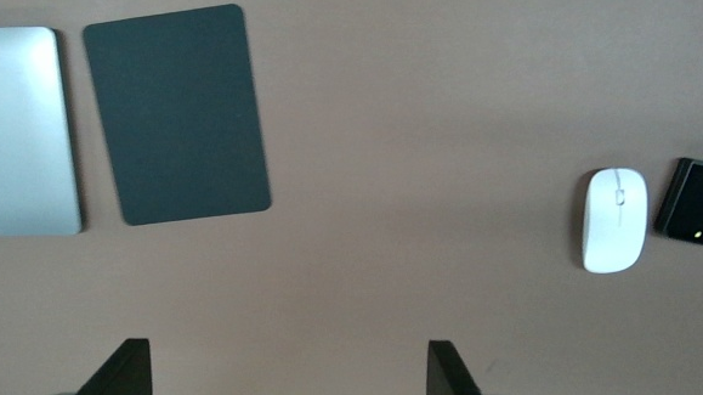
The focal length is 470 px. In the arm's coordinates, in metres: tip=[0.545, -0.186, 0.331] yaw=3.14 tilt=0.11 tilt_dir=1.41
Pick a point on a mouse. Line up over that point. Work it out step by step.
Mouse: at (614, 219)
Where the gripper would land: (313, 185)
Offset right in the image ~ 0.304 m
Offset up in the image ~ -0.037 m
Image right, in the arm's axes = (cos(yaw), sin(yaw)) = (cos(3.14), sin(3.14)) = (-1.000, 0.002)
Image up, in the arm's axes = (-sin(yaw), cos(yaw)) = (-0.002, -1.000)
Move = offset right * image right + offset up * image up = 0.304 * (-1.000, 0.002) + (-0.037) * (-0.002, -1.000) = (-0.304, 0.038) m
New position = tip + move = (0.545, -0.186) + (-0.304, 0.038) = (0.241, -0.148) m
Length of the move = sqrt((-0.304)**2 + 0.038**2) = 0.306 m
Lined up before moving (within 0.02 m)? 0.306 >= 0.02, so no
